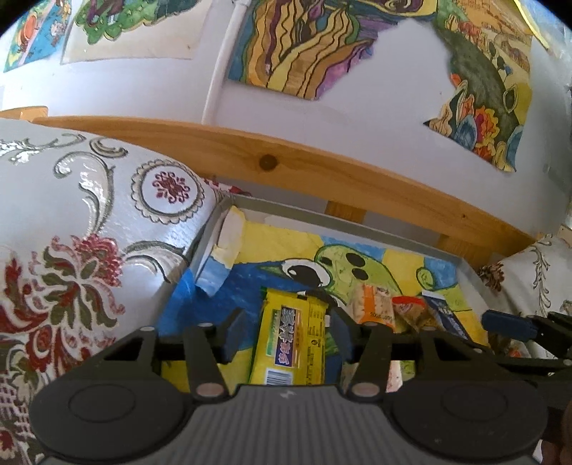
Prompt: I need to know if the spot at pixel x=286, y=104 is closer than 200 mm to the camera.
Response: No

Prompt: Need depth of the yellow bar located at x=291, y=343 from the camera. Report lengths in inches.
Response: 7 in

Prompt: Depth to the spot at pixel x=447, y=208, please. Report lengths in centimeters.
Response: 32 cm

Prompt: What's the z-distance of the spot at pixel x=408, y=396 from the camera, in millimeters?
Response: 52 mm

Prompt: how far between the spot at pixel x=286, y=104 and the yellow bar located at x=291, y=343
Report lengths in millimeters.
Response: 292 mm

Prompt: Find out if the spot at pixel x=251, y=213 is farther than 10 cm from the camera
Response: Yes

